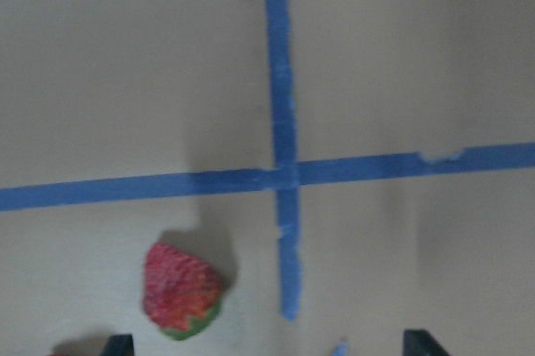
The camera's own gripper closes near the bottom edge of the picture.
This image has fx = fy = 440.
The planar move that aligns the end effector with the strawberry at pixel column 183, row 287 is 3.2cm to the left and 1.4cm up.
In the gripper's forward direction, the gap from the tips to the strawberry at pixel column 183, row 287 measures 2.0cm.
